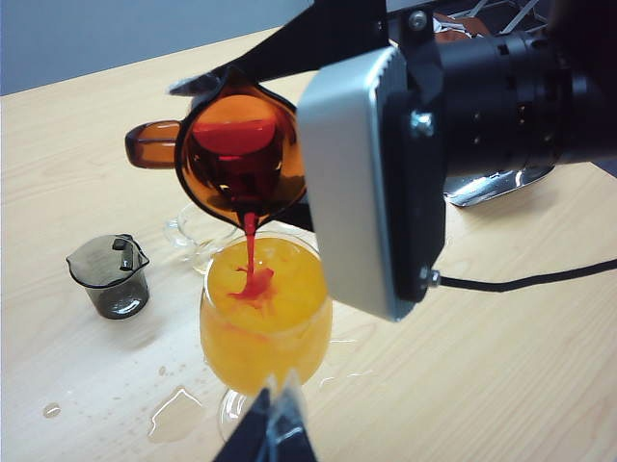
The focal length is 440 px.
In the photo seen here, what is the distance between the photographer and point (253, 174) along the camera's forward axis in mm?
203

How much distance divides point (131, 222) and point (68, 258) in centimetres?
11.8

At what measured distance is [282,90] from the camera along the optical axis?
0.70m

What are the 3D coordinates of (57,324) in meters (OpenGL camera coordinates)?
(-0.240, -0.086, -0.408)

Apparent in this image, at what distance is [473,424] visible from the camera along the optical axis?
387mm

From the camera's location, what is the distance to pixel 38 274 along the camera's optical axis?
441 millimetres

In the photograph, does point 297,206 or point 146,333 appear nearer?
point 297,206

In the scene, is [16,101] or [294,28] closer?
[294,28]

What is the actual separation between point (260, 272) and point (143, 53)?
63.0 cm

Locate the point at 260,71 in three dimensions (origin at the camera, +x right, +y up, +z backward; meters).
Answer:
(-0.023, 0.066, -0.179)

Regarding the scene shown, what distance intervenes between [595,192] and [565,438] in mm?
376

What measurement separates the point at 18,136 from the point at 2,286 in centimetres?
24.4

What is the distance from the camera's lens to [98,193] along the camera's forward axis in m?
0.52

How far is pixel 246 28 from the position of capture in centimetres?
80.2

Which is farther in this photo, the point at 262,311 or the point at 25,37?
the point at 25,37

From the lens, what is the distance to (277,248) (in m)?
0.24

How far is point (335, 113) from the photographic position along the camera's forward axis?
9.9 cm
